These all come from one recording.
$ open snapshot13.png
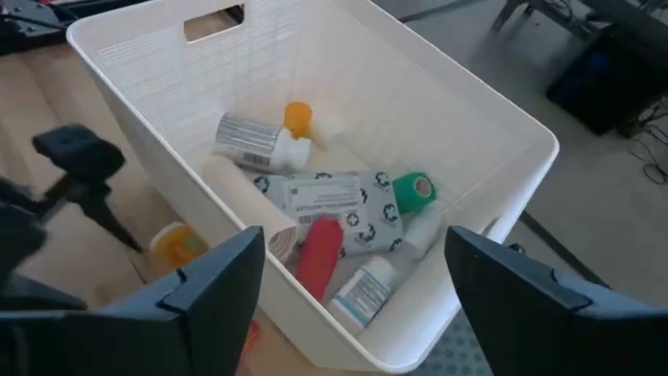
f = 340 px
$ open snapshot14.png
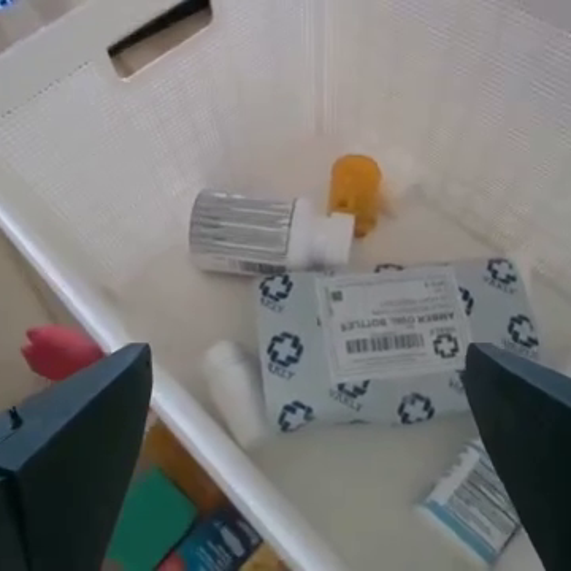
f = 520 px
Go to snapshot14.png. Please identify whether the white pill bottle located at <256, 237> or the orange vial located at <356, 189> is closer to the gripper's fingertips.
white pill bottle
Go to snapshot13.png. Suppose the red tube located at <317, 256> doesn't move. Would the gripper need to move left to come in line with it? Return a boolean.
true
